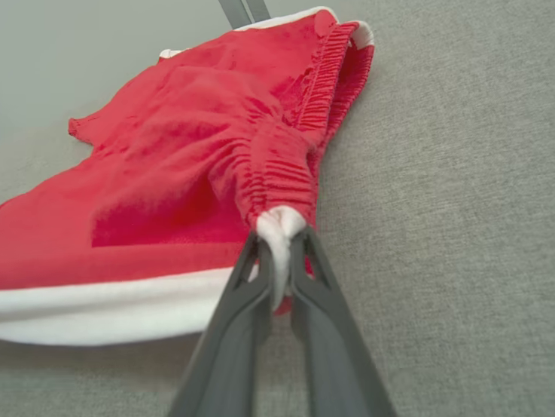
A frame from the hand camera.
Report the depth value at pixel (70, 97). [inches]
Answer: 33.0in
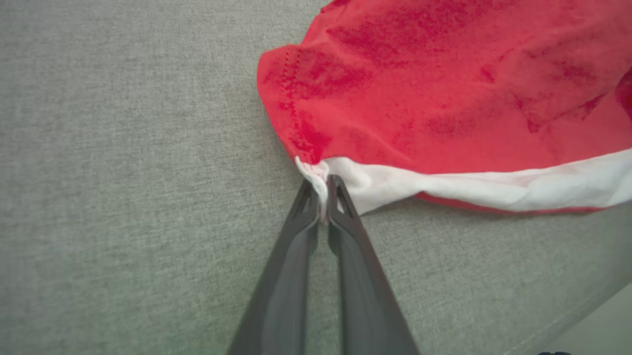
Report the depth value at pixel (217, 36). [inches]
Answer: 5.3in
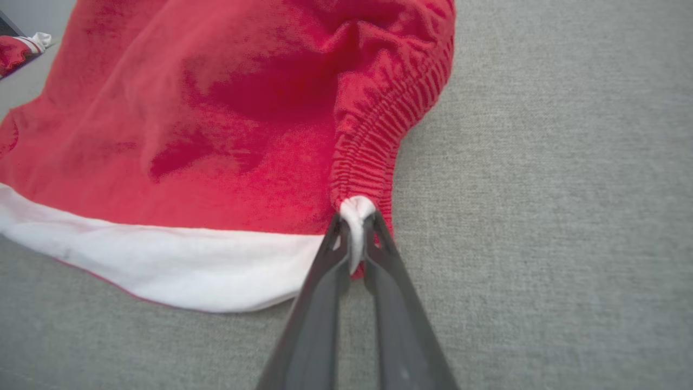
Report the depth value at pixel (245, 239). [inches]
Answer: 4.6in
